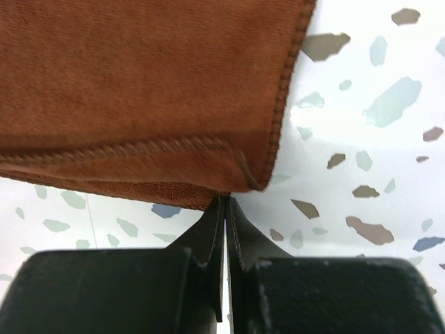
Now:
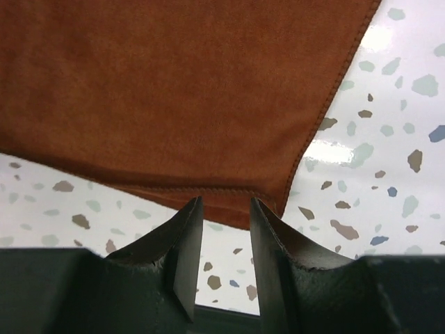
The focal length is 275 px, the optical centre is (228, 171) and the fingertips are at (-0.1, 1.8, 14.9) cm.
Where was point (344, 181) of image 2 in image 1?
[367, 152]
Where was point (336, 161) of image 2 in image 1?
[351, 117]
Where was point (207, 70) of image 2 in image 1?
out of view
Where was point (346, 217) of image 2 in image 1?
[372, 211]
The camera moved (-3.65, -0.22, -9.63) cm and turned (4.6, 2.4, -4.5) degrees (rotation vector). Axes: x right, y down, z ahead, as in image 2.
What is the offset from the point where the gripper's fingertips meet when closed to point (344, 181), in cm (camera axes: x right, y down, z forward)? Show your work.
Match in image 1: (367, 152)
Lens distortion: small
Without the rotation = (367, 152) rotated by (-4.6, -2.4, 4.5) degrees = (353, 185)
Parallax in x = 353 - 344 = 9 px, too small to triangulate
Estimated depth ≈ 23.1 cm
Right of the camera ≈ 9.9 cm
Down from the camera ≈ 0.9 cm
From the fingertips = (right, down, depth) - fingertips = (9.9, 0.9, 23.1) - (-0.1, 1.8, 14.9) = (10.0, -0.9, 8.2) cm
Between the fingers? no
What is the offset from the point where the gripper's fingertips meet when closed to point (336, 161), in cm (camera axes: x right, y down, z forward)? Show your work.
Match in image 1: (351, 117)
Lens distortion: small
Without the rotation = (351, 117) rotated by (-4.6, -2.4, 4.5) degrees = (339, 149)
Parallax in y = 149 - 161 = -12 px
Pixels from centre = 149 - 171 = -22 px
Depth = (focal length · move down - pixels from centre · move ahead) / parallax = (275 · (-0.22) - (-22) · (-9.63)) / (-12) = (-60.5 - 211.86) / (-12) = -272.36 / (-12) = 22.7 cm
Right of the camera = (x - centre x) · depth / focal length = (336 - 228) · 22.7 / 275 = 8.9 cm
Down from the camera = (y - centre y) · depth / focal length = (161 - 171) · 22.7 / 275 = -0.8 cm
From the fingertips = (right, down, depth) - fingertips = (8.9, -0.8, 22.7) - (-0.1, 1.8, 14.9) = (9.0, -2.6, 7.8) cm
Between the fingers? no
